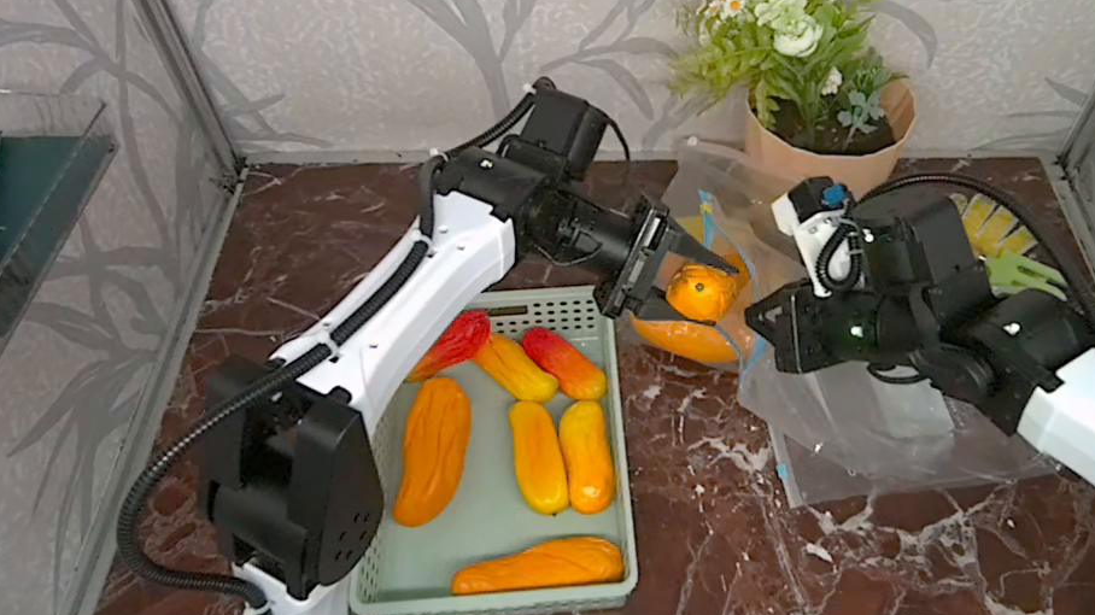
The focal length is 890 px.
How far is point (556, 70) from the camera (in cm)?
116.6
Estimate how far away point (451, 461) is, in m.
0.892
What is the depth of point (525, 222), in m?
0.629
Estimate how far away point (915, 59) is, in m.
1.157
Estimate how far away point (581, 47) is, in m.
1.140
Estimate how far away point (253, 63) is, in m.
1.146
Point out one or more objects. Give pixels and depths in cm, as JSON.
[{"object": "orange mango right side", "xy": [584, 434], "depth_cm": 91.4}, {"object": "large orange mango", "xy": [437, 427], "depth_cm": 90.5}, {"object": "potted artificial plant", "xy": [791, 44], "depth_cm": 92.3}]
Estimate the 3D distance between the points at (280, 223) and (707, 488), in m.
0.648
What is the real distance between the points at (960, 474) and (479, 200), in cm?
61.8
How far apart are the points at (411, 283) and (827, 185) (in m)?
0.327
